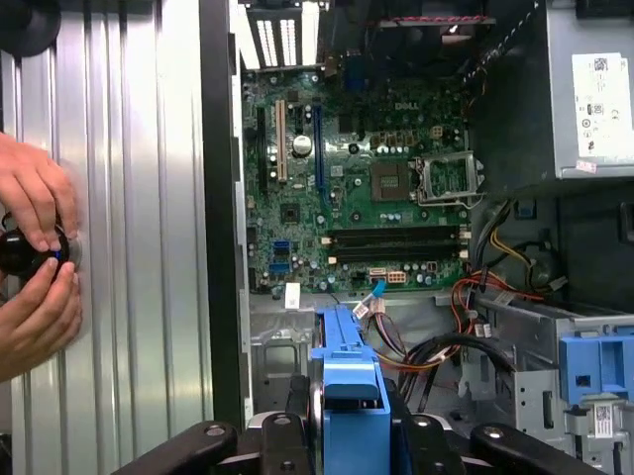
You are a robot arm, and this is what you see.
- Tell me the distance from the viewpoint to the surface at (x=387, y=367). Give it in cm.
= 37.5
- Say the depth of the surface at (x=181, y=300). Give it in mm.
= 440
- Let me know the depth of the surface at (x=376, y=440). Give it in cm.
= 11.8
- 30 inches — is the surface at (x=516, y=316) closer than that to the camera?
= yes
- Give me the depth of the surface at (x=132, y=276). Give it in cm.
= 43.9
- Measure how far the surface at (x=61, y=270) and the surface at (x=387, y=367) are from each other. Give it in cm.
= 35.0
